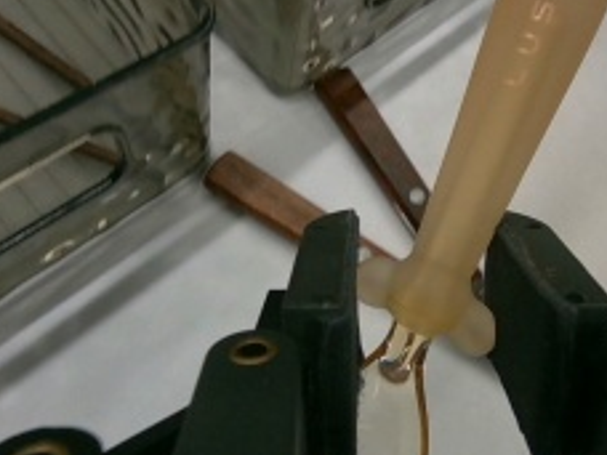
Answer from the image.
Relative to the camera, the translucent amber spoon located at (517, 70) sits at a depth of 8.0 centimetres.
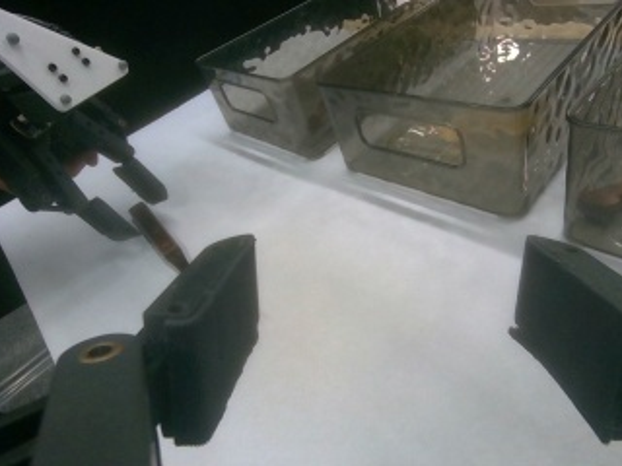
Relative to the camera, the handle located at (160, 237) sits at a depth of 35.0 centimetres.
